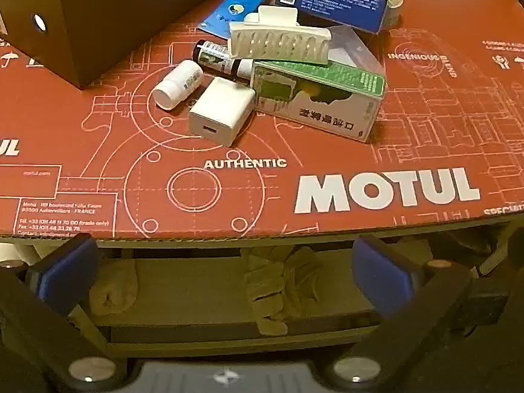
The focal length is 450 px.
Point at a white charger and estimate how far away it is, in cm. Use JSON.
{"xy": [222, 109], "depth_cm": 38.0}
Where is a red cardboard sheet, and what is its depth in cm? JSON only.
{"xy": [398, 151], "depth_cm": 39.2}
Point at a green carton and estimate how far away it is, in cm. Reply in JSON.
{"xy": [319, 90], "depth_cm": 37.3}
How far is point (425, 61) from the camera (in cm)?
48.3
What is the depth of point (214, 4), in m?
0.531
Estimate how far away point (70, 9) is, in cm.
36.0
